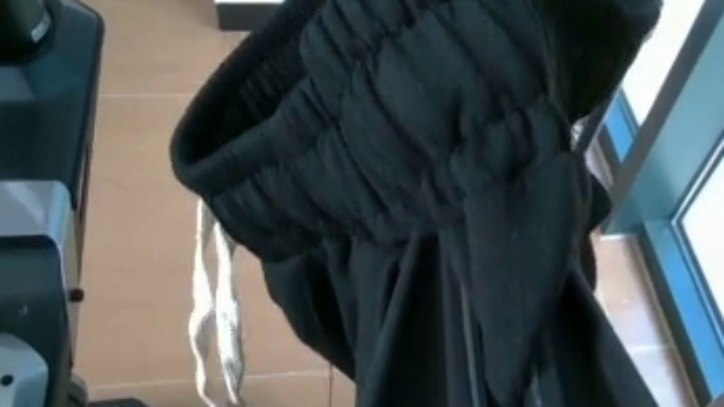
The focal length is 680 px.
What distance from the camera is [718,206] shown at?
143.2 cm

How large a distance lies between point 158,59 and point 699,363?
1.53 m

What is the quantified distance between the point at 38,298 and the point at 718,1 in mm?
1164

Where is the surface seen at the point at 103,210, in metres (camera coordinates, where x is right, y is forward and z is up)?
(-0.571, 1.566, -0.020)

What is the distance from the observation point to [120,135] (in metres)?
1.71

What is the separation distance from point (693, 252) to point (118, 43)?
1.57 metres

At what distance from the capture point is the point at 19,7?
55.9 cm

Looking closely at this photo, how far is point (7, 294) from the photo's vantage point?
1.581 feet

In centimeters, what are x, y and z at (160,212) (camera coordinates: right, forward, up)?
(-44.8, 156.7, -2.5)

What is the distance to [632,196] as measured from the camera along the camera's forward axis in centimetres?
154.4

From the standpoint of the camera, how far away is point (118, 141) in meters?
1.70

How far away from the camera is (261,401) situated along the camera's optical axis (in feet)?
4.25

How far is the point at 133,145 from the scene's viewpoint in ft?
5.55

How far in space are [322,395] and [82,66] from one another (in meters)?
0.89

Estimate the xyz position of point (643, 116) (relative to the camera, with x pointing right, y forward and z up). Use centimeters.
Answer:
(64.2, 149.8, 19.9)

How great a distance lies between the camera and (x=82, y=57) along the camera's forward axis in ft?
1.95

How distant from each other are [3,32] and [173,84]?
1.30m
